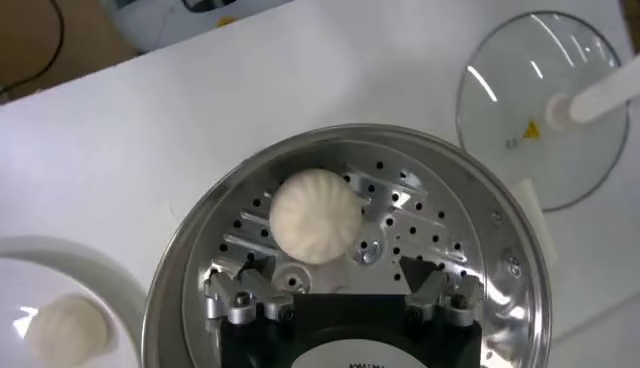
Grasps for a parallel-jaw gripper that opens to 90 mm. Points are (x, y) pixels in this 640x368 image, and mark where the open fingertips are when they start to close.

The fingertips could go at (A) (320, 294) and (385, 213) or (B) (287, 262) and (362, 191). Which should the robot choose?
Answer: B

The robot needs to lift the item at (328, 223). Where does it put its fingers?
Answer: [[275, 253], [351, 176]]

